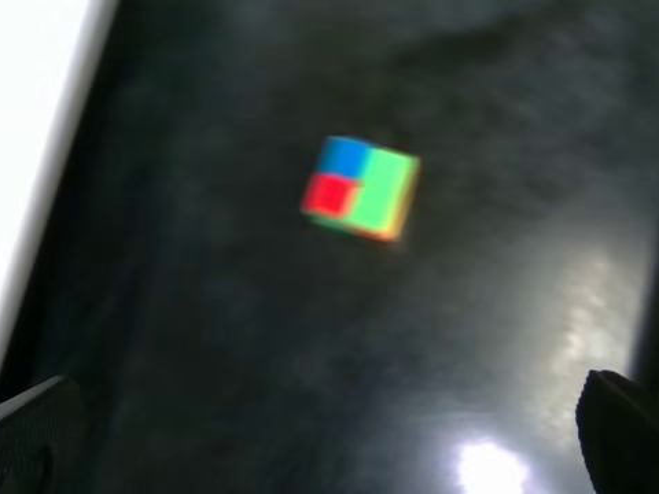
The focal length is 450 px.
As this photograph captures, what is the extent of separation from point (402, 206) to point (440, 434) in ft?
0.50

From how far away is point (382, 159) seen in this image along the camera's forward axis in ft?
0.91

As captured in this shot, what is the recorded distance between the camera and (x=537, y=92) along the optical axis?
311 millimetres

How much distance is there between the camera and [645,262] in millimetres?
284

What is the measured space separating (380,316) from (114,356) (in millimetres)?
216

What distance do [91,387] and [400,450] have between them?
0.25m

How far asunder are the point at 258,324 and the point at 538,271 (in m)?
0.19

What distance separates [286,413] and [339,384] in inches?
1.76

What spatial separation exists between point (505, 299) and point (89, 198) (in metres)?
0.34

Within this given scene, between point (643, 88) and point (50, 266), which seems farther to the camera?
point (50, 266)

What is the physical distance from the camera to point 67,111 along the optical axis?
30.9 cm

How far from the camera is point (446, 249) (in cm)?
31.0

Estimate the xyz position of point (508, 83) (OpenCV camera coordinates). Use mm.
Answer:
(121, -112, 316)

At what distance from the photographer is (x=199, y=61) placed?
371 mm

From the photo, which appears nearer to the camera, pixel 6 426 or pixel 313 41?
pixel 6 426

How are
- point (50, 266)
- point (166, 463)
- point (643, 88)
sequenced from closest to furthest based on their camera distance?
1. point (643, 88)
2. point (166, 463)
3. point (50, 266)

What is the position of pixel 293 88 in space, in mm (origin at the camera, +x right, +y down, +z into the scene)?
(-29, -124, 350)

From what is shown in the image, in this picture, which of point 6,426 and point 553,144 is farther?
point 553,144

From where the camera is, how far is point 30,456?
0.07 m

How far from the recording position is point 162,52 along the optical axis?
380 mm

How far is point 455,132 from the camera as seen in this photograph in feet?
1.05

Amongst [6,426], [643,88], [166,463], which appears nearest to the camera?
[6,426]

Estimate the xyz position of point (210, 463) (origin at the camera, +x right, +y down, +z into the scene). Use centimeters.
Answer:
(-8.8, 16.0, 32.4)
